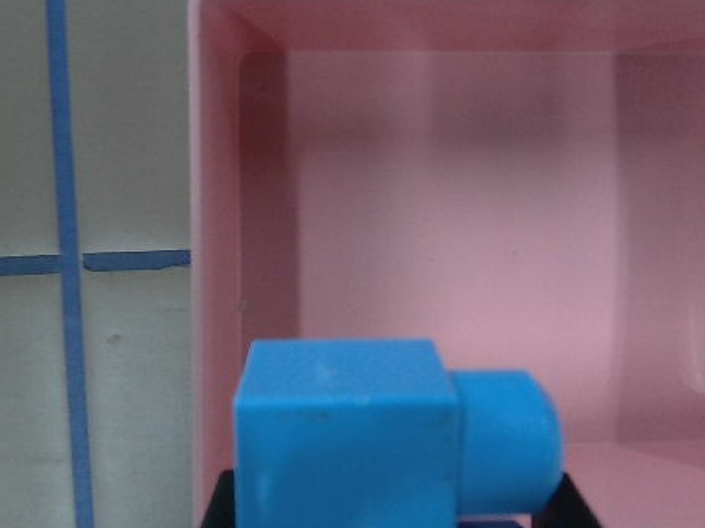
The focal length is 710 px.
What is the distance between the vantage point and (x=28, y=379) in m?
0.386

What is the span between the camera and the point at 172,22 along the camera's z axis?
0.371 metres

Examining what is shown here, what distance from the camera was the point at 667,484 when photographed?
0.363m

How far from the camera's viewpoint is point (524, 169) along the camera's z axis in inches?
15.31

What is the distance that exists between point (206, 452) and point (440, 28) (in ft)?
0.726

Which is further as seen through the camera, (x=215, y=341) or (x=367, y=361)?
(x=215, y=341)

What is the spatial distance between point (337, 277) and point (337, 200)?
4.2cm

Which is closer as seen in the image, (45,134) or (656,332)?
(45,134)

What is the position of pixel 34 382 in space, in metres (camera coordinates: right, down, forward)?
(-0.172, 0.064, 0.386)

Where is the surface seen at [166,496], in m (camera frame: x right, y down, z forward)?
(-0.103, 0.129, 0.398)

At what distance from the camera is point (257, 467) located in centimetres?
11.9

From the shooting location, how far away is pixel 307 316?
0.389 m

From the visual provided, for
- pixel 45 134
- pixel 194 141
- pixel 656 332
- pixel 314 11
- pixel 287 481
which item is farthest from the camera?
pixel 656 332

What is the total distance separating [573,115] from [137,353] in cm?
27.1

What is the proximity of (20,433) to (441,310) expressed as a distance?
23.9cm

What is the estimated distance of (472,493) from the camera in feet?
0.411

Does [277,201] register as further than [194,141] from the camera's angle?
Yes

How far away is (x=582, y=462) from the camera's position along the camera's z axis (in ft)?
1.268

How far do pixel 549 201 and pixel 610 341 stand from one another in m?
0.087

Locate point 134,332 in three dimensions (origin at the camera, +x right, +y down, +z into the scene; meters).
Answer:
(-0.118, 0.037, 0.387)

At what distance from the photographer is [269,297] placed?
1.266ft

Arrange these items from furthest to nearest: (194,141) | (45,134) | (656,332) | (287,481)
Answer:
(656,332) > (45,134) > (194,141) > (287,481)

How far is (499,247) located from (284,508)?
292 millimetres
